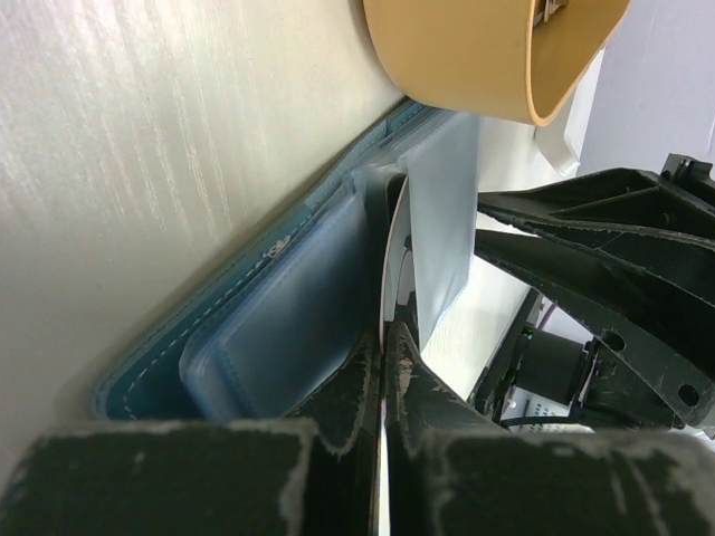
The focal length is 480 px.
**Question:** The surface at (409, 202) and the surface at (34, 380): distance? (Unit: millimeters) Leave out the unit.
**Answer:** 102

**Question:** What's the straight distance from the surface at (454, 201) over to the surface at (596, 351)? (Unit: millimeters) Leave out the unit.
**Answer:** 330

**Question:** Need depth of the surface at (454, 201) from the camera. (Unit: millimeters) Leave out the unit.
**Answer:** 175

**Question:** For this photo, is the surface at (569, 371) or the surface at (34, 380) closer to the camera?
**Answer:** surface at (34, 380)

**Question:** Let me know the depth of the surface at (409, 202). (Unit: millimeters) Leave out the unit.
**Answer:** 145

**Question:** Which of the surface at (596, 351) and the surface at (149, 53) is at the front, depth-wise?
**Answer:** surface at (149, 53)

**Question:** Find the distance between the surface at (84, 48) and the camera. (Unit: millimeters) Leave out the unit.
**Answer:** 67

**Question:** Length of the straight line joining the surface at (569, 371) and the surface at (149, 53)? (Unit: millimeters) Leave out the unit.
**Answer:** 446

